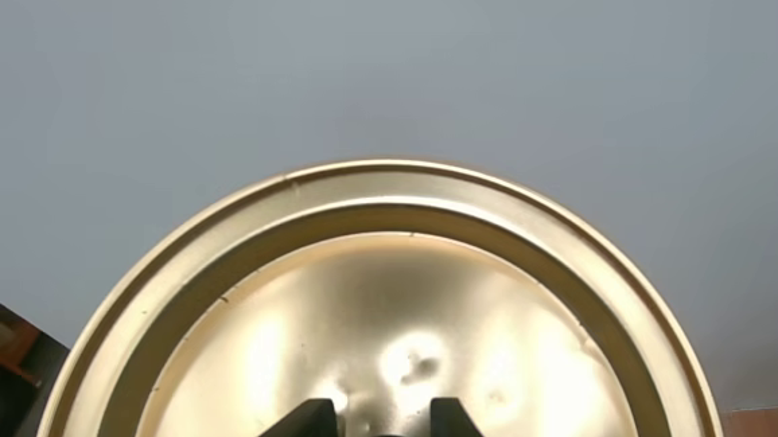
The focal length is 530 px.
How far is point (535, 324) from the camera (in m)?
0.145
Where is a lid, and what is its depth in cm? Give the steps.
Location: (381, 288)
Opposite edges: (79, 338), (712, 400)
Apparent size = √((712 - 79)² + (400 - 338)²) = 636 px
True size ≈ 16.1 cm
Depth = focal length × true size / apparent size = 530 × 16.1 / 636 = 13.4 cm
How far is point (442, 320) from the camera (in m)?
0.145
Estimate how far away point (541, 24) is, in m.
0.257
